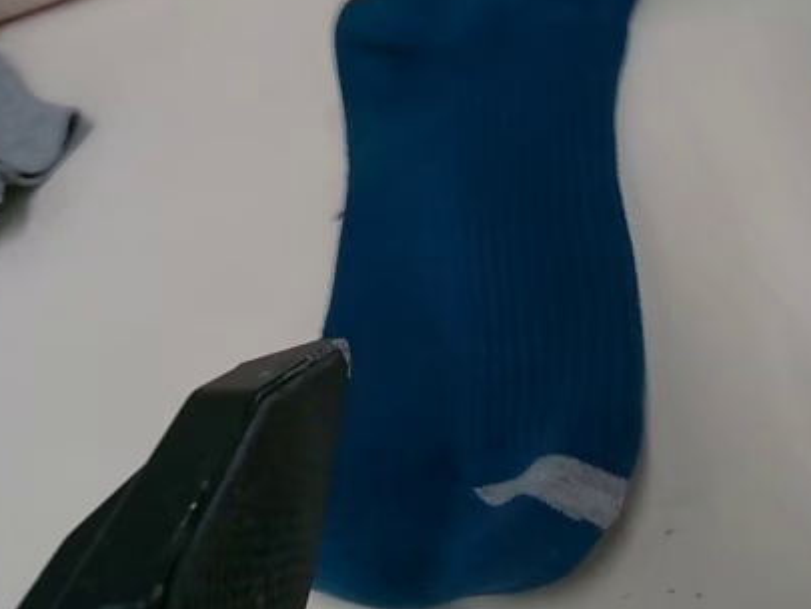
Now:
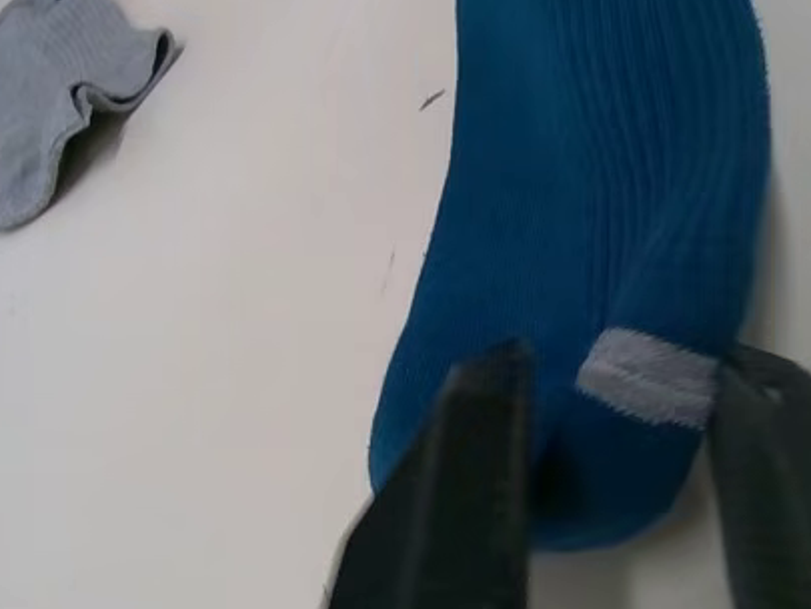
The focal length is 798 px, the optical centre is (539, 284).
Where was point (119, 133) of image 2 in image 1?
[25, 206]
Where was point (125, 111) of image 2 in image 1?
[31, 184]
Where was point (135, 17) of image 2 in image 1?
[34, 84]
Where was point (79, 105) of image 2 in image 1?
out of view
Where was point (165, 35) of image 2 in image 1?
[76, 114]
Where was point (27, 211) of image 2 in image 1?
out of view
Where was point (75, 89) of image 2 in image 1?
out of view
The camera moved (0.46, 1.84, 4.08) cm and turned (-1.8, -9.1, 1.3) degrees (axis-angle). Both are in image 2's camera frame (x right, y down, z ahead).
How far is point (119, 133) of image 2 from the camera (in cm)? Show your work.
Match in image 1: (25, 206)
Lens distortion: small
With the camera's turn undone = (25, 206) rotated by (1.8, 9.1, -1.3) degrees = (186, 197)
Parallax in x = 186 - 119 = 67 px
Pixels from centre = 186 - 539 = -353 px
Depth = (focal length * move right - pixels from centre * move ahead) / parallax = (798 * 0.46 - (-353) * 4.08) / 67 = (367.08 - (-1440.24)) / 67 = 1807.32 / 67 = 27.0 cm
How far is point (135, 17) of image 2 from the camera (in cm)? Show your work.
Match in image 1: (34, 84)
Lens distortion: small
With the camera's turn undone = (34, 84) rotated by (1.8, 9.1, -1.3) degrees = (189, 84)
Parallax in y = 84 - 17 = 67 px
Pixels from centre = 84 - 284 = -200 px
Depth = (focal length * move down - pixels from centre * move ahead) / parallax = (798 * 1.84 - (-200) * 4.08) / 67 = (1468.32 - (-816)) / 67 = 2284.32 / 67 = 34.1 cm
